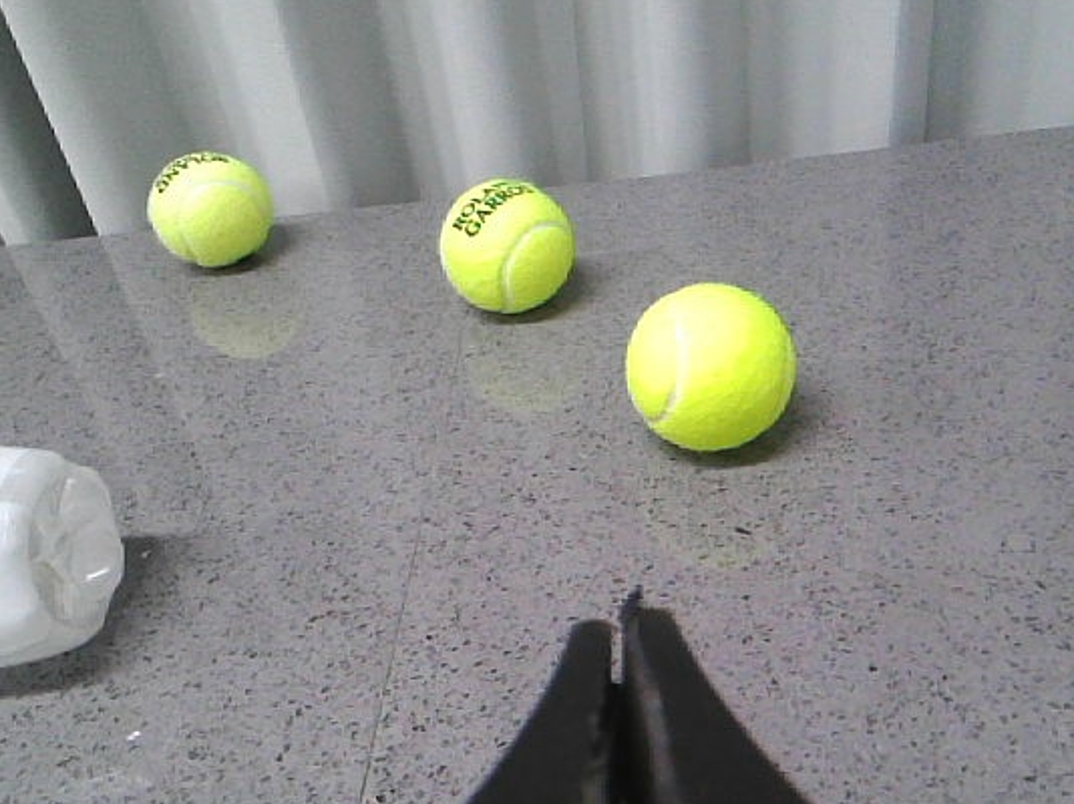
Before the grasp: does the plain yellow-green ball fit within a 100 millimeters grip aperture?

yes

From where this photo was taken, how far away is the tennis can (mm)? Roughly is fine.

approx. 320 millimeters

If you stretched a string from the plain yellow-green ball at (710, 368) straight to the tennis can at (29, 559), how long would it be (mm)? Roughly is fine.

approx. 237 millimeters

